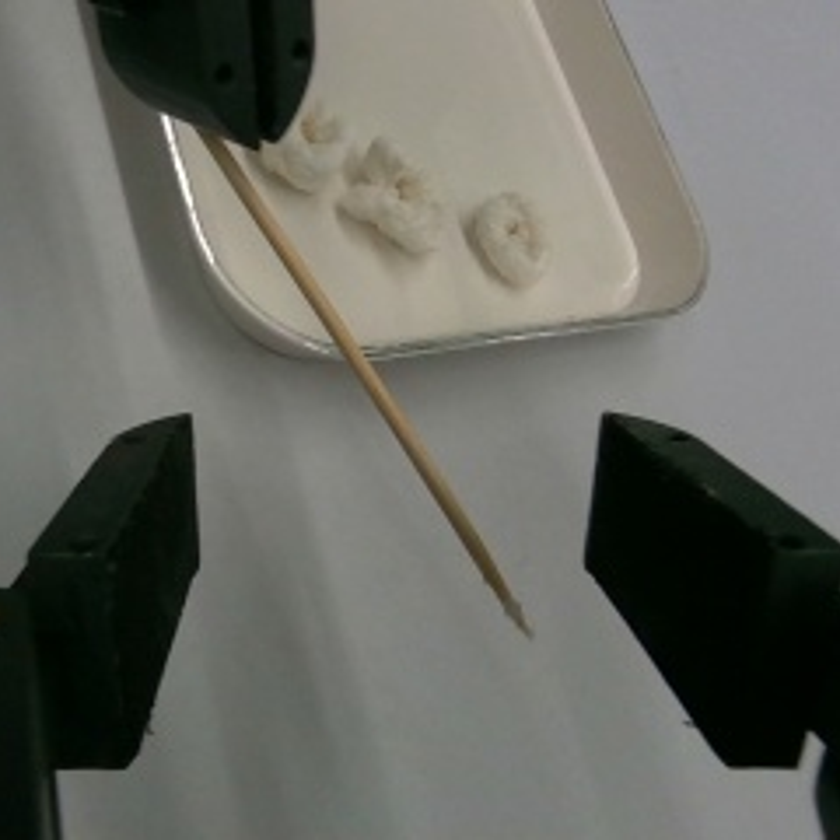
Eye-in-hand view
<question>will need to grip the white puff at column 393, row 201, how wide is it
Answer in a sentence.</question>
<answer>Side to side, the width of the white puff at column 393, row 201 is about 2.4 cm.</answer>
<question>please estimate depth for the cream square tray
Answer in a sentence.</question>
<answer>The camera's distance to the cream square tray comes out to 22.0 cm.</answer>
